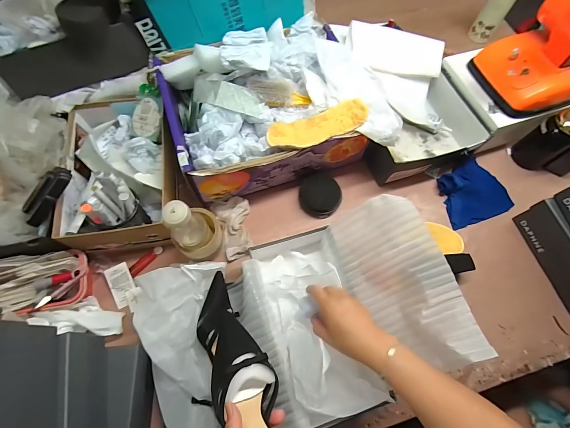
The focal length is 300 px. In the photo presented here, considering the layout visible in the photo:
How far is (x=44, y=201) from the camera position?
505mm

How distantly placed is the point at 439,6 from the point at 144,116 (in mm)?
1040

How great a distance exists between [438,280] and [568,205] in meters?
0.364

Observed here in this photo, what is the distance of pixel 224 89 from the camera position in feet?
1.927

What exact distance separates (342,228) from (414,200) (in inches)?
10.49

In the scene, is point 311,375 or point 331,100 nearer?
point 311,375

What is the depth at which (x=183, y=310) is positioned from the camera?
48.2 cm

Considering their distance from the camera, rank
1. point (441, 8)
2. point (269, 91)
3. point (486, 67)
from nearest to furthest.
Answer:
point (269, 91) < point (486, 67) < point (441, 8)

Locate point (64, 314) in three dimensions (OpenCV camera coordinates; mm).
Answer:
(-391, 178, 525)

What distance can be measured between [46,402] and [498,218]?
84.9cm

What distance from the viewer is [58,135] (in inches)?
22.20

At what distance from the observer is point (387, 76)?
750 millimetres

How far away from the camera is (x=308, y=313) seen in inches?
19.09

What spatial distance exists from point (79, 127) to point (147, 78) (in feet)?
0.579

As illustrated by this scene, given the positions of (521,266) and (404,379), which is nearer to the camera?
(404,379)

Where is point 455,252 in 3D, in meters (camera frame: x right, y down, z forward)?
(0.360, 0.081, 0.626)

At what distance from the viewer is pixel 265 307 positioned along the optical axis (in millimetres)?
490

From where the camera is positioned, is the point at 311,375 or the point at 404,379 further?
the point at 311,375

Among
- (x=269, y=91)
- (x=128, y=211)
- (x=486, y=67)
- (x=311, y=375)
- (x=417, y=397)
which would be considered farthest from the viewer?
(x=486, y=67)

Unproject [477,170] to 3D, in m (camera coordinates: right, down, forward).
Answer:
(0.456, -0.104, 0.700)

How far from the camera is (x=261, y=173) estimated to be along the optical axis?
59.3 cm

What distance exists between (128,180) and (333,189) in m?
0.422

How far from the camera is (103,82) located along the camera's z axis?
2.025ft
